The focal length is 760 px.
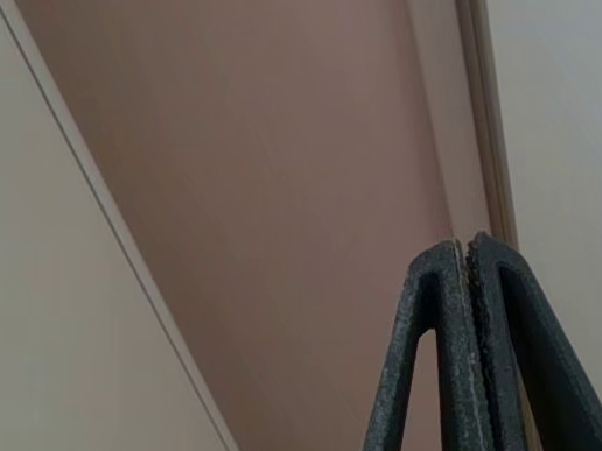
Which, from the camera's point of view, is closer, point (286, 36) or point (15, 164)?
point (15, 164)

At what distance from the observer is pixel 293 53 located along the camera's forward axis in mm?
609

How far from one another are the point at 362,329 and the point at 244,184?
188 millimetres

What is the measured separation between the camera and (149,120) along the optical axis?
0.641 m

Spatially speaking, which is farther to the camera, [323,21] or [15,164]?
[323,21]

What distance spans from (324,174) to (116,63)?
0.183 m

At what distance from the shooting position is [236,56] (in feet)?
2.008

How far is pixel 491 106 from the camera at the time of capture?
0.585 metres

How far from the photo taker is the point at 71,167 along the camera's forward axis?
0.539 meters

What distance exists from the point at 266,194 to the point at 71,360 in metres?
0.259

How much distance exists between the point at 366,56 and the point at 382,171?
9.9cm

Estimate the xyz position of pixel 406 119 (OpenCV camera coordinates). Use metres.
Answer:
(0.087, -0.087, 0.633)

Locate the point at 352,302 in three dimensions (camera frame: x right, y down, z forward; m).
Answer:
(0.050, 0.073, 0.727)

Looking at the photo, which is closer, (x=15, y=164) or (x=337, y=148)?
(x=15, y=164)

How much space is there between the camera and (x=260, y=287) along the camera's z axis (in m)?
0.721

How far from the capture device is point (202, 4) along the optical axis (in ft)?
1.949

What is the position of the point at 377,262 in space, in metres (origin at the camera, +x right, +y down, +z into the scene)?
(0.071, 0.034, 0.704)

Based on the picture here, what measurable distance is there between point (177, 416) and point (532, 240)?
1.060 feet

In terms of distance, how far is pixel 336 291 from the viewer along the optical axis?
72.1cm

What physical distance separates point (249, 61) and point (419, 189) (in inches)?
6.96

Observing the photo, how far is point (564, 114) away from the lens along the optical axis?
0.574 meters
